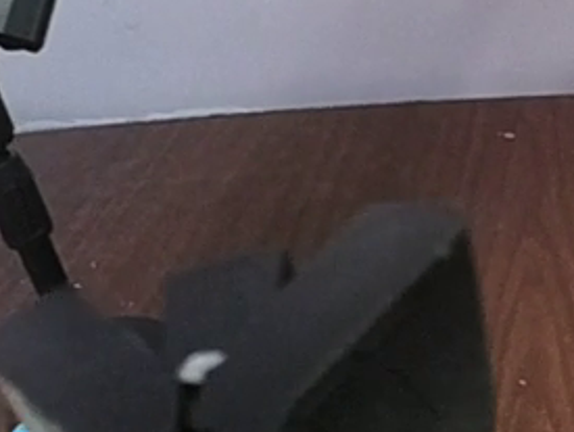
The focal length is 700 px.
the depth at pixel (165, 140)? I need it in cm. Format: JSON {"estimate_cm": 62.7}
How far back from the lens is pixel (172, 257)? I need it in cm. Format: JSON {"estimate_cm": 47.2}
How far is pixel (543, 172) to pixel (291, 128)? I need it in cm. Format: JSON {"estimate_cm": 22.6}
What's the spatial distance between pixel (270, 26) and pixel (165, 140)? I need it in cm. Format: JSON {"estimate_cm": 15.2}
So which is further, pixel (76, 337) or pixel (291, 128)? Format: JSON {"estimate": "pixel (291, 128)"}
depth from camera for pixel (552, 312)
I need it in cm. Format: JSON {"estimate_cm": 35.6}
